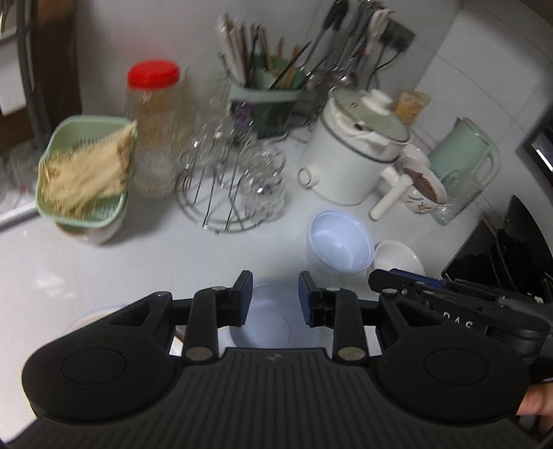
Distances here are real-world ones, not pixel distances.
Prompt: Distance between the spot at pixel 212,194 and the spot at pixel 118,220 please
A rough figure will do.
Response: 0.18 m

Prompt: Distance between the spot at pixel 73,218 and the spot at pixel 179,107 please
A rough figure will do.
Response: 0.23 m

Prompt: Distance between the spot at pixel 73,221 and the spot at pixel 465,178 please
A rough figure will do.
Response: 0.76 m

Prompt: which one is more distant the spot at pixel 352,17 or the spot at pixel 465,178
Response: The spot at pixel 465,178

